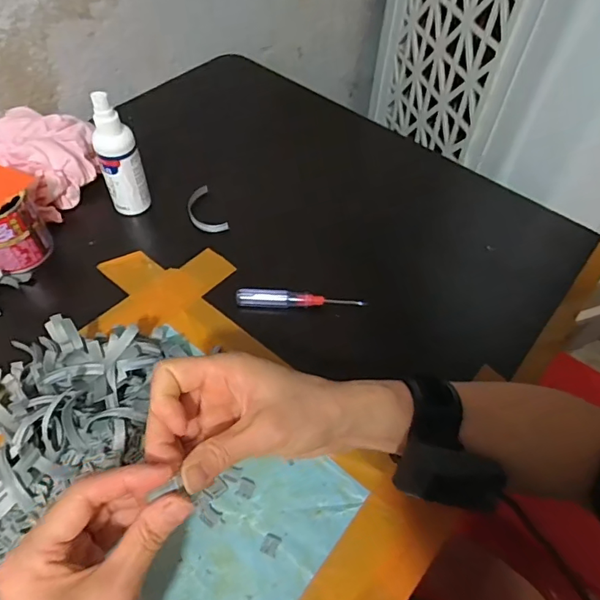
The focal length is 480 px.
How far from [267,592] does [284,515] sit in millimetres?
49

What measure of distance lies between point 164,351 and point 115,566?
0.607 feet

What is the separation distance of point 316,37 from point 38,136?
58.9 centimetres

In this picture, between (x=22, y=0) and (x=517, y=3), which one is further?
(x=517, y=3)

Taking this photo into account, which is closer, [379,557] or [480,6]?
[379,557]

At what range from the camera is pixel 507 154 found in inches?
27.11

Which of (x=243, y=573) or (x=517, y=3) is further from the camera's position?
(x=517, y=3)

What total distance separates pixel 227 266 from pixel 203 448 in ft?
0.782

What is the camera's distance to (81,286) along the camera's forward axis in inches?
22.23

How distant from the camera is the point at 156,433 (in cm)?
28.3

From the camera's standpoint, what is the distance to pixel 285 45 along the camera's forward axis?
2.804ft

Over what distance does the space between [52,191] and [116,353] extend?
22.3cm

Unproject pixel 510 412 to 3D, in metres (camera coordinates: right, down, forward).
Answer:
(0.154, 0.082, 0.354)

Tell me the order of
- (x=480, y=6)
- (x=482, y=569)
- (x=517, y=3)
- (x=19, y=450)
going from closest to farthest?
(x=19, y=450), (x=517, y=3), (x=480, y=6), (x=482, y=569)

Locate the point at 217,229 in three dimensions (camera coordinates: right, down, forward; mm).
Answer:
(-89, -76, 521)

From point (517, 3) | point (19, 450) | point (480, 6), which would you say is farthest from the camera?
point (480, 6)

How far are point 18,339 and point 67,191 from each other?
178 millimetres

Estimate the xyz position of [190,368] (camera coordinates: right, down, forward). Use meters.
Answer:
(-0.066, 0.042, 0.293)

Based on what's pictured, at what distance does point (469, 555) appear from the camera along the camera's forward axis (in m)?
0.888

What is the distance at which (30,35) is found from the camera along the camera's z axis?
0.521m

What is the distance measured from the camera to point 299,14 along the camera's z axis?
834 millimetres

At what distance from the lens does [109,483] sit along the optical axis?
0.250 meters

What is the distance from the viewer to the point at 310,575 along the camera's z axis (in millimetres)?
330
